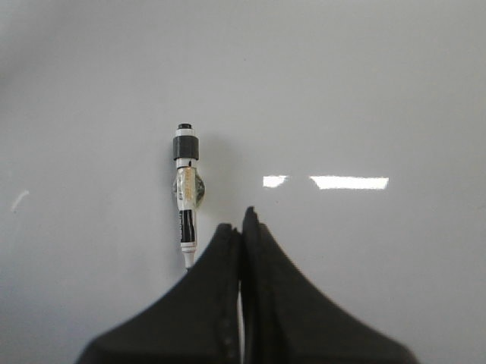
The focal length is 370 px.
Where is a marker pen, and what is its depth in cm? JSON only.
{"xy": [186, 194], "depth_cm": 34.4}
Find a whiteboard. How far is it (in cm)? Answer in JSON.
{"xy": [379, 92], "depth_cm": 38.9}
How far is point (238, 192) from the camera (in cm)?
36.6
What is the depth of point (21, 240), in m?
0.36
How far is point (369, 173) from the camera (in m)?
0.37
